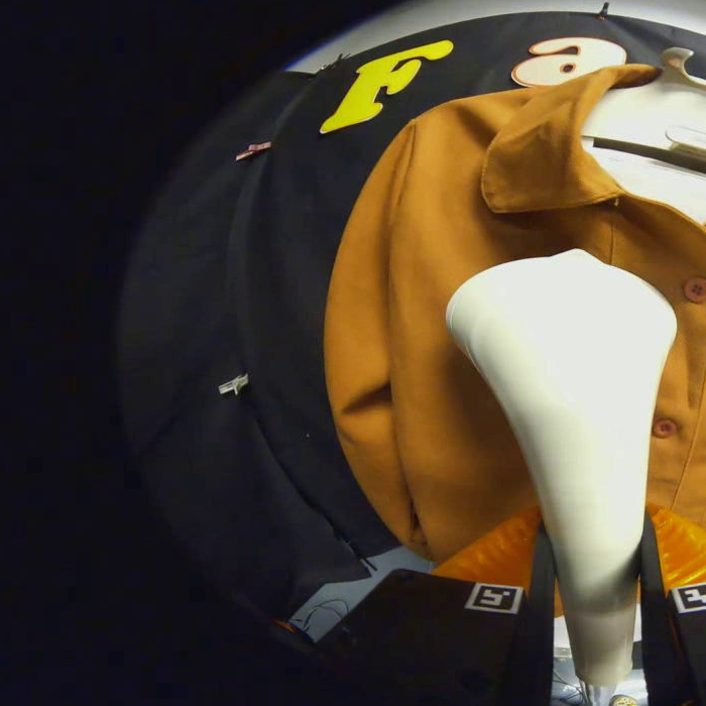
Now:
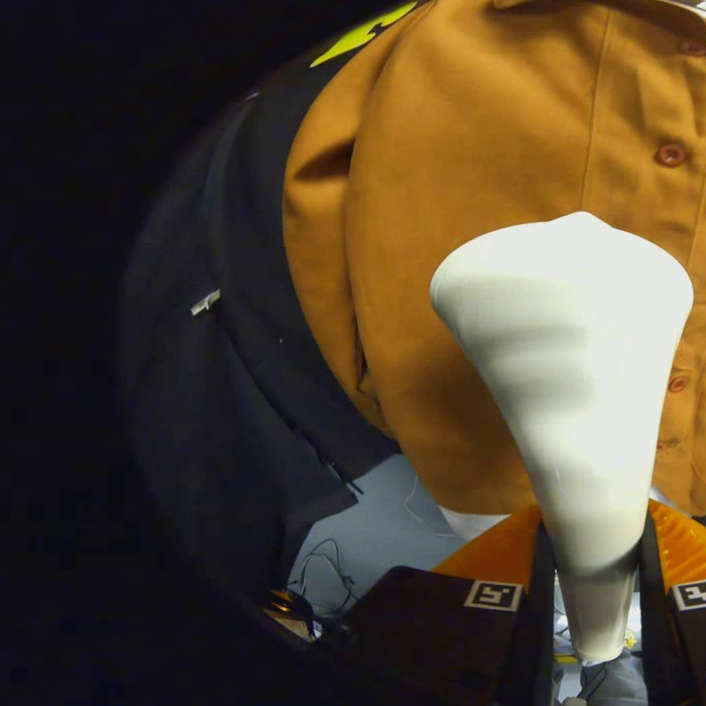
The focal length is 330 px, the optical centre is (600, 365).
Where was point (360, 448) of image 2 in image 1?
[374, 532]
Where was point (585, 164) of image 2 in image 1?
hidden
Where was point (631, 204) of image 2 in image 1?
hidden
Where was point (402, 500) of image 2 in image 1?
hidden
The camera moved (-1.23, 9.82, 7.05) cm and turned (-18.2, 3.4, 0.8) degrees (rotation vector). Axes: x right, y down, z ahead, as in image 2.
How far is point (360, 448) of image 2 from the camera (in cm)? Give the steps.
In image 1: (374, 532)
Lens distortion: too large to triangulate
Depth by eye ≈ 103.5 cm
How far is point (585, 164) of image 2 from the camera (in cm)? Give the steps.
In image 1: hidden, so can't triangulate
Depth by eye ≈ 13.6 cm
